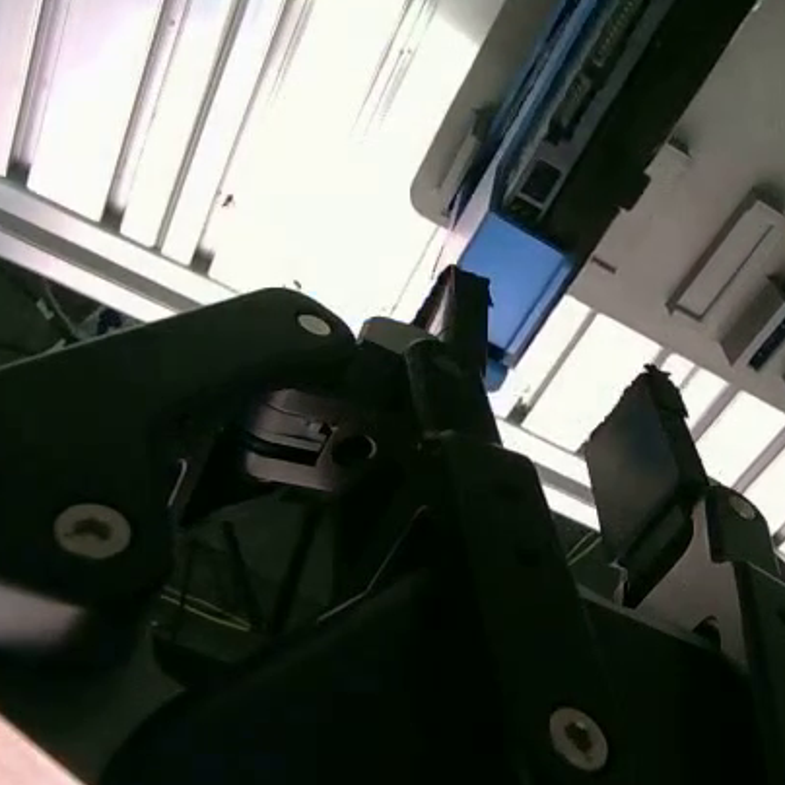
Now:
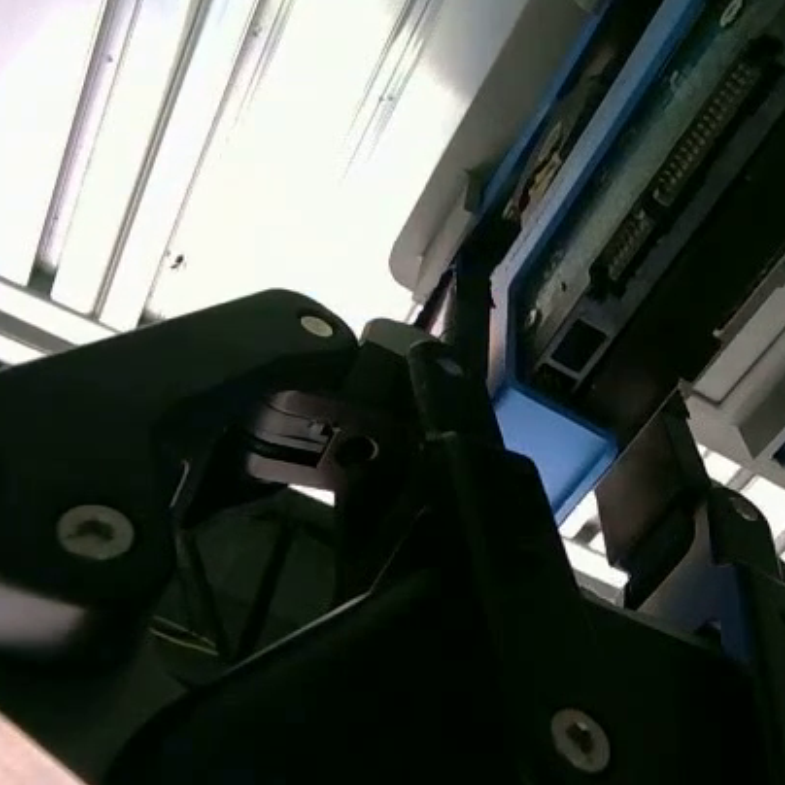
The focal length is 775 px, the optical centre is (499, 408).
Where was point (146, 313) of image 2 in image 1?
[200, 248]
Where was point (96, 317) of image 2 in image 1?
[158, 250]
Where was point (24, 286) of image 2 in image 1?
[97, 223]
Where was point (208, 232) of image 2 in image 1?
[254, 171]
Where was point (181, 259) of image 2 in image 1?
[231, 198]
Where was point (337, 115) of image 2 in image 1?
[363, 65]
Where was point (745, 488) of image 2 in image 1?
[729, 404]
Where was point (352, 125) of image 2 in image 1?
[376, 74]
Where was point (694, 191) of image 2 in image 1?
[620, 55]
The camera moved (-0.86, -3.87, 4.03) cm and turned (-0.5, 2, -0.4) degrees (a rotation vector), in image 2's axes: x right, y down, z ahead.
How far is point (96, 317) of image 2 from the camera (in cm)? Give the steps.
Match in image 1: (158, 250)
Lens distortion: small
With the camera's turn undone = (158, 250) rotated by (0.5, -2, 0.4) degrees = (126, 238)
Parallax in y = 238 - 317 = -79 px
Pixels from centre = 238 - 408 = -170 px
Depth = (focal length * move down - pixels from centre * move ahead) / parallax = (775 * (-3.87) - (-170) * 4.03) / (-79) = (-2999.25 - (-685.1)) / (-79) = -2314.15 / (-79) = 29.3 cm
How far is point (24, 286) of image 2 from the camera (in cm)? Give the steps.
Match in image 1: (97, 223)
Lens distortion: small
With the camera's turn undone = (97, 223) rotated by (0.5, -2, 0.4) degrees = (62, 209)
Parallax in y = 209 - 286 = -77 px
Pixels from centre = 209 - 408 = -199 px
Depth = (focal length * move down - pixels from centre * move ahead) / parallax = (775 * (-3.87) - (-199) * 4.03) / (-77) = (-2999.25 - (-801.97)) / (-77) = -2197.28 / (-77) = 28.5 cm
